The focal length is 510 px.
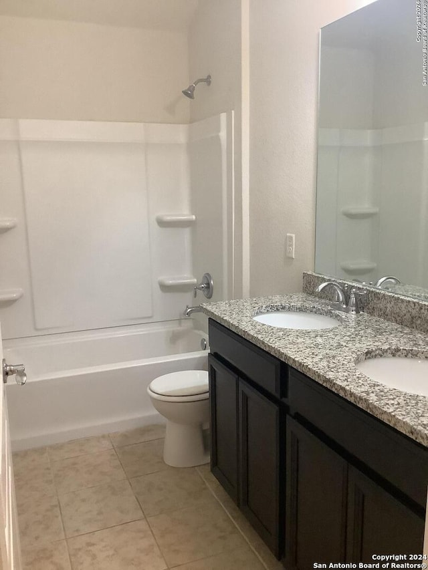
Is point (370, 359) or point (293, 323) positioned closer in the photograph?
point (370, 359)

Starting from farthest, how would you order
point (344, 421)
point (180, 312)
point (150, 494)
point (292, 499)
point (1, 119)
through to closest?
point (180, 312) → point (1, 119) → point (150, 494) → point (292, 499) → point (344, 421)

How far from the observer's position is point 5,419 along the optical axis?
4.37ft

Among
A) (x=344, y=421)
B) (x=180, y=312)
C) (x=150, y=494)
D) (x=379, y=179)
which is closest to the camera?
(x=344, y=421)

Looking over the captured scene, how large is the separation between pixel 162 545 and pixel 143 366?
110 centimetres

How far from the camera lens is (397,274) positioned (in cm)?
191

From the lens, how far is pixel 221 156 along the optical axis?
298 centimetres

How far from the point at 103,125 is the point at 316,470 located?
2.63 metres

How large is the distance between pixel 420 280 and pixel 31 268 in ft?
7.97

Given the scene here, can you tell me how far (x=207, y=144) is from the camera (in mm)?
3174

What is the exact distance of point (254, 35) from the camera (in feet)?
8.48

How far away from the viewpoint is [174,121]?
3527 millimetres

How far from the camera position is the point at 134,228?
3.53 metres

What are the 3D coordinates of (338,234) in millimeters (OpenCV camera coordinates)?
(535, -215, 2197)

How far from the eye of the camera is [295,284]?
246 centimetres

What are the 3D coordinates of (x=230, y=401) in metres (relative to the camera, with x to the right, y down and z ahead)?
(0.06, 0.46, 2.01)

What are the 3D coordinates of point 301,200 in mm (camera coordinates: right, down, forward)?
(404, -391, 2357)

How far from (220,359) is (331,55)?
4.36 ft

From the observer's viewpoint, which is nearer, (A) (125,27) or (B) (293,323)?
(B) (293,323)

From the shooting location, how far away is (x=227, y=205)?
2.99m

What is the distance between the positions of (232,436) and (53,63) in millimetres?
2524

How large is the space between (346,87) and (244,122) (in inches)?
30.1

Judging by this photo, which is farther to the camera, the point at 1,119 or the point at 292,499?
the point at 1,119
